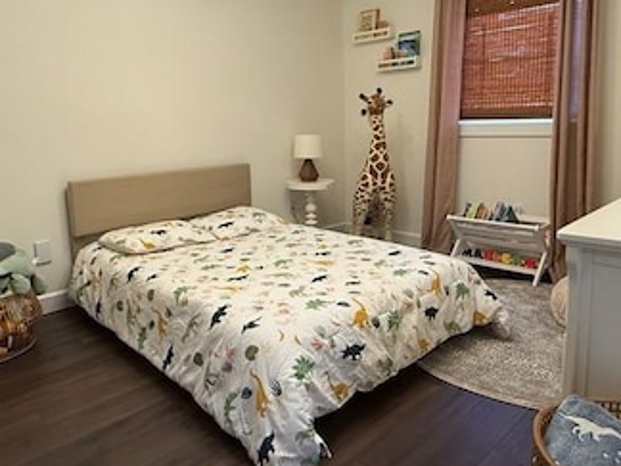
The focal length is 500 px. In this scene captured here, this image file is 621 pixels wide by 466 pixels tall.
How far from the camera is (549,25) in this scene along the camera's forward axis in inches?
133

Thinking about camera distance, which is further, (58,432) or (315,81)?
(315,81)

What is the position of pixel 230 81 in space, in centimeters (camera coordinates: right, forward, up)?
(-61, 369, 116)

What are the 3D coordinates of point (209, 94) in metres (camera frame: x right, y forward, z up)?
(-0.74, 3.58, 1.02)

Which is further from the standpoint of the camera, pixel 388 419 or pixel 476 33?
pixel 476 33

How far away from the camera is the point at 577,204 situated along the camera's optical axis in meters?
3.31

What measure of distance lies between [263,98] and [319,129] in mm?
684

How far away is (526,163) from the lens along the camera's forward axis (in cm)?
365

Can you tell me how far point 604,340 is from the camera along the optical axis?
4.55 ft

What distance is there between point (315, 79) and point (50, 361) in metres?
3.02

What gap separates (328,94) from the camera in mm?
4467

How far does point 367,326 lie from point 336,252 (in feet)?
2.53

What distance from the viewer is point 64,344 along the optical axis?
263 cm

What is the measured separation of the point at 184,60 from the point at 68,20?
0.80 meters

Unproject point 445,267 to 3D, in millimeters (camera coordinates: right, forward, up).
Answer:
(643, 2504, -151)

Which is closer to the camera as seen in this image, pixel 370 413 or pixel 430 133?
pixel 370 413

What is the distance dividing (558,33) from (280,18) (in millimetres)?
2015

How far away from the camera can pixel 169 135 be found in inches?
134

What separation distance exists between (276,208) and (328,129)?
91 cm

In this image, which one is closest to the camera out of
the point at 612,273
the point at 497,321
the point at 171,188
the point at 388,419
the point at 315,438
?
the point at 612,273

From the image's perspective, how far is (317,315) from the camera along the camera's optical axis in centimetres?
194

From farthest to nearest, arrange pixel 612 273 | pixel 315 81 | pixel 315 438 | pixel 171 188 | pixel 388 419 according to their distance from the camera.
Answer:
pixel 315 81 → pixel 171 188 → pixel 388 419 → pixel 315 438 → pixel 612 273

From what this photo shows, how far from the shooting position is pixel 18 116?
107 inches
